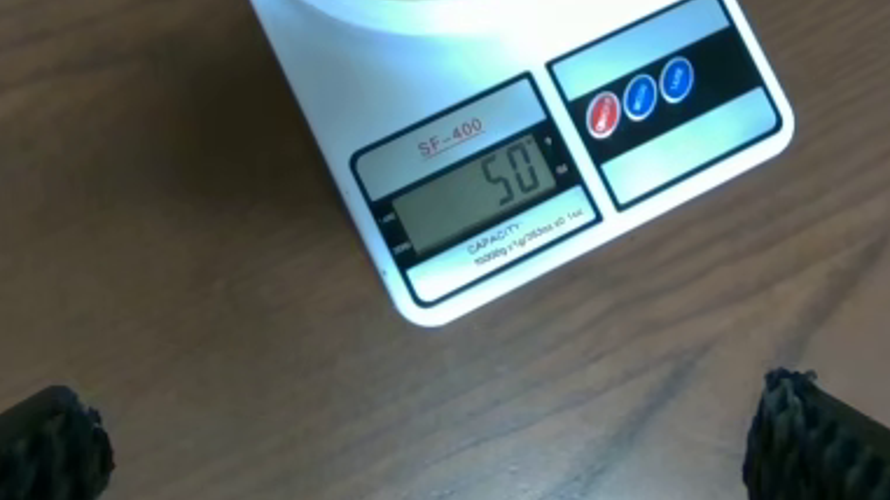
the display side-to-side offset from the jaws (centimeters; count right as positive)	2.3
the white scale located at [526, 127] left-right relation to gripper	right
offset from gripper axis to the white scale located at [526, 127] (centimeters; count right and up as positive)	[3.2, -2.8]
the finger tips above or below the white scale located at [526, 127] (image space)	below
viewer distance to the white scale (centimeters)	25.2
